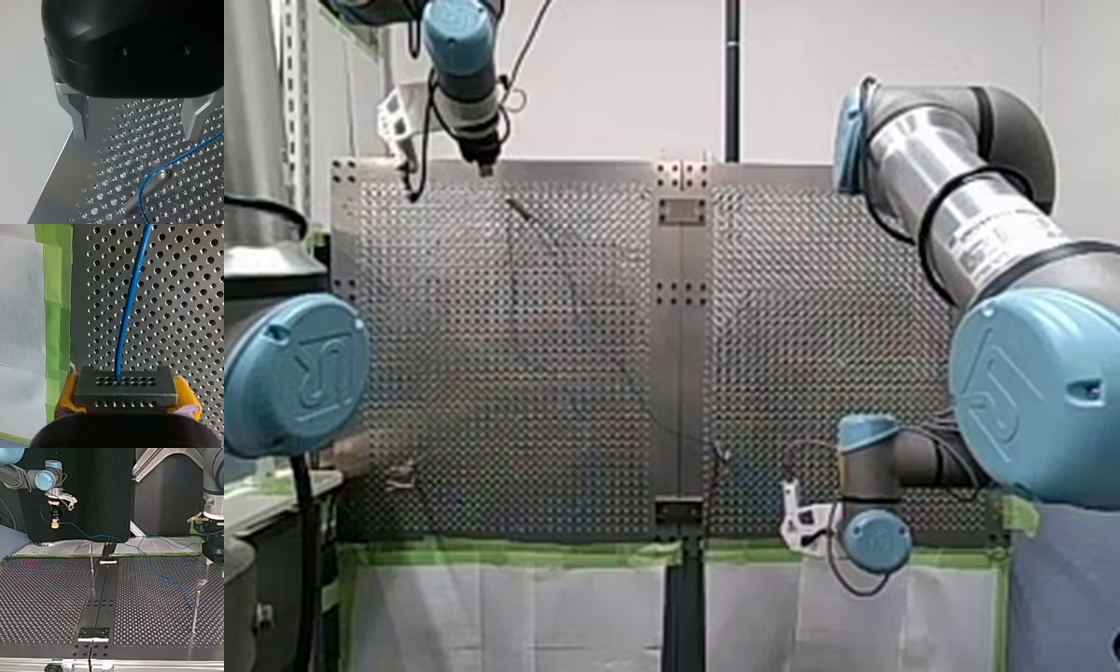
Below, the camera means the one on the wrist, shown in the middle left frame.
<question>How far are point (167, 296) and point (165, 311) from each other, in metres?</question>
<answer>around 0.02 m</answer>
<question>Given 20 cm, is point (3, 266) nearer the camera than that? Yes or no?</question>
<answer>no</answer>
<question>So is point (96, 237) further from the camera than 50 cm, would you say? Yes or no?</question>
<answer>no</answer>
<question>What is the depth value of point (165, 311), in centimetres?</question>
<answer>around 38 cm</answer>
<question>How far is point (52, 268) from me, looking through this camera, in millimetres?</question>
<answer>around 393 mm</answer>
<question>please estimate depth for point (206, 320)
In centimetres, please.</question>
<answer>around 37 cm</answer>
